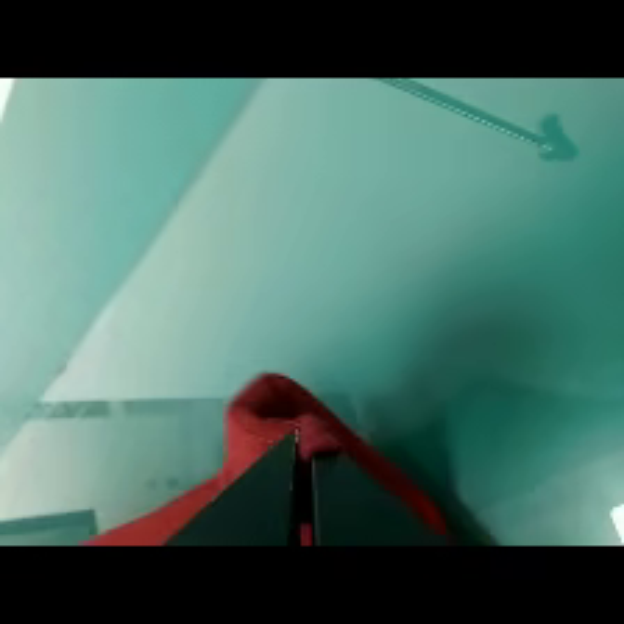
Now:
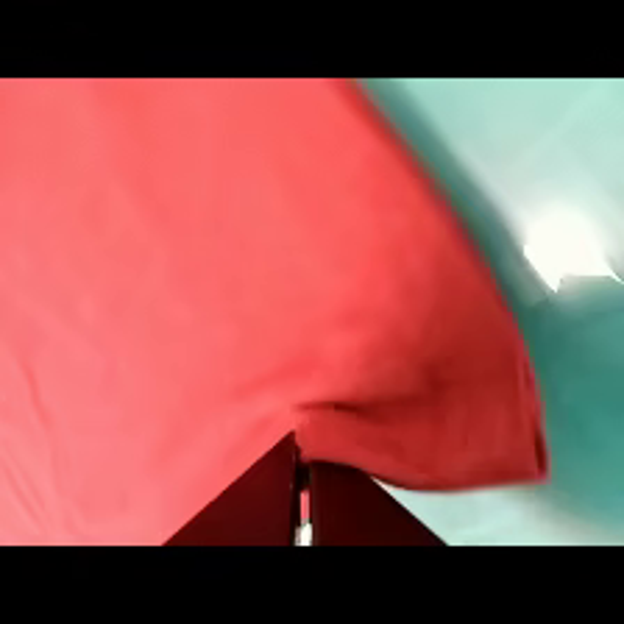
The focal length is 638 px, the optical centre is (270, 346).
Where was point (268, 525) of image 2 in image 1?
on the gripper
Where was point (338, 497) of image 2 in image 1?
on the gripper
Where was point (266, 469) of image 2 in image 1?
on the gripper
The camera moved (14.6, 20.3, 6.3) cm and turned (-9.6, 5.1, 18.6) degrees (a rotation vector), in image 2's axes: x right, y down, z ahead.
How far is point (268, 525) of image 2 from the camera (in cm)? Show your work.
In image 1: it moves with the camera, so can't triangulate
Depth by eye ≈ 11.6 cm
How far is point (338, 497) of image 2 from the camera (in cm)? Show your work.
In image 1: it moves with the camera, so can't triangulate
Depth by eye ≈ 12.5 cm
